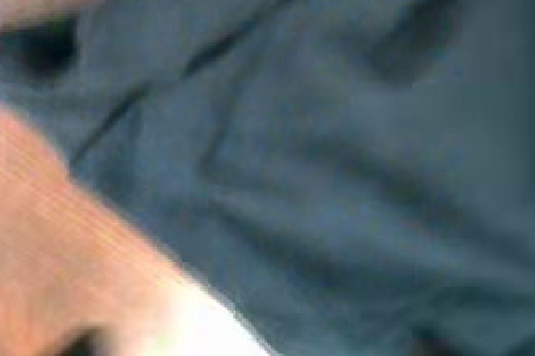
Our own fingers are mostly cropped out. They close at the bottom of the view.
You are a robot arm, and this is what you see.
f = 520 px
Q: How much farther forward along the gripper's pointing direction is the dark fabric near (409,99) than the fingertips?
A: 0.101 m along the approach axis.
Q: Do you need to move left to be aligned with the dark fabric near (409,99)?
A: No.
